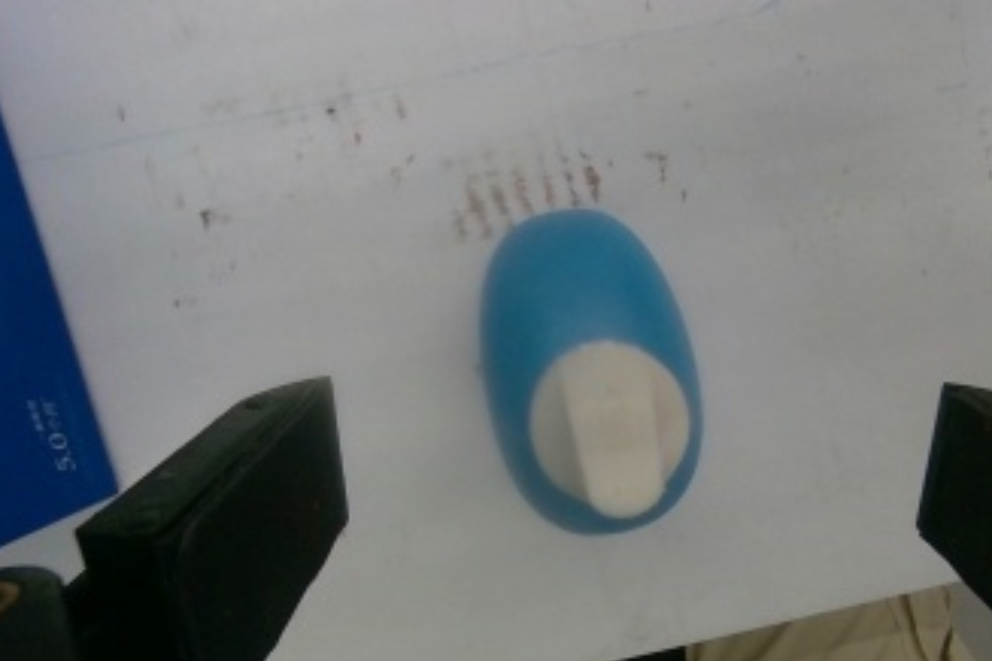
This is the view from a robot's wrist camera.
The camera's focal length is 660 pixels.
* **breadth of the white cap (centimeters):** 3.2
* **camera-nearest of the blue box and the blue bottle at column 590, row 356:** blue bottle
